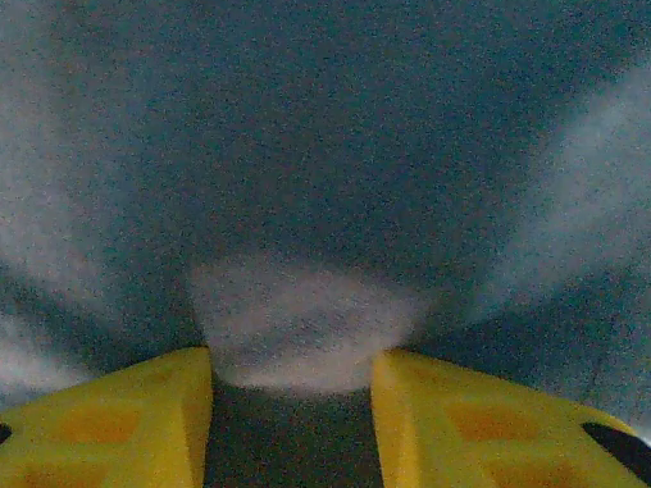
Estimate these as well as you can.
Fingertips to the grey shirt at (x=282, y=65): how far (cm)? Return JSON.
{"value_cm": 5.7}

